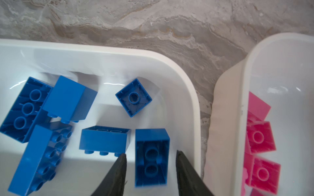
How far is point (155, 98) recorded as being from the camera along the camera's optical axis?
15.0 cm

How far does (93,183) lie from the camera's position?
5.40 inches

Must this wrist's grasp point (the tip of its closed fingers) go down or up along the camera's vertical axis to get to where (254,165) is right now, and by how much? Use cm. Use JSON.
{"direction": "down", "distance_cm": 2.8}

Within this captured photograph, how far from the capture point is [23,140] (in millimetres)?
119

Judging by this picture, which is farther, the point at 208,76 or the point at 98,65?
the point at 208,76

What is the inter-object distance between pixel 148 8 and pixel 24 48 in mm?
160

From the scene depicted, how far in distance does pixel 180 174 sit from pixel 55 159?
143mm

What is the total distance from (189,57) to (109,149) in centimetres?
15.5

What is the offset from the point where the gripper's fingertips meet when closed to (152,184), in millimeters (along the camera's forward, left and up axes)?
(11, -4, -30)

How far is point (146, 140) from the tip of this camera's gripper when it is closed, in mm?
15

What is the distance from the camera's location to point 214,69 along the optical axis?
162 mm

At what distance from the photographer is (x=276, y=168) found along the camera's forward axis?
5.03 inches

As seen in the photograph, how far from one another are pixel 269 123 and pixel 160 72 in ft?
0.478

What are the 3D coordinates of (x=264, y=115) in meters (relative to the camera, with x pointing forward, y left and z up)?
(0.126, -0.132, -0.021)

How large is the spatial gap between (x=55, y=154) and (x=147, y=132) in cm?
11.0

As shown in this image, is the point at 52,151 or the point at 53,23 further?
the point at 53,23

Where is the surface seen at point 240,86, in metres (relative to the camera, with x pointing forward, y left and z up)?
(0.095, -0.080, 0.008)

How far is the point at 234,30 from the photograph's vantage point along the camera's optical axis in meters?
0.171

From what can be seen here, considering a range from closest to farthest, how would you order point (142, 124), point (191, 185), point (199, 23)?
point (191, 185) → point (142, 124) → point (199, 23)

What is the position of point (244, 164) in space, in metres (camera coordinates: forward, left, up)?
(0.133, -0.117, -0.078)

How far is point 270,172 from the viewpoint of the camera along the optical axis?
130mm

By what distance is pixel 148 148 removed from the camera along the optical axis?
106 millimetres

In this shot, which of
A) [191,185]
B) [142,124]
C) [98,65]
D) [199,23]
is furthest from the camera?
[199,23]

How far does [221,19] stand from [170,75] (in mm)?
154

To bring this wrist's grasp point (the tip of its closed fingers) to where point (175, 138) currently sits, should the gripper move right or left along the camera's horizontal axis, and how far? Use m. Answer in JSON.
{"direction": "right", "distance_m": 0.030}

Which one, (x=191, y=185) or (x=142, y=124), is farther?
(x=142, y=124)

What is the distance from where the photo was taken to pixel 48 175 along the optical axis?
0.417 ft
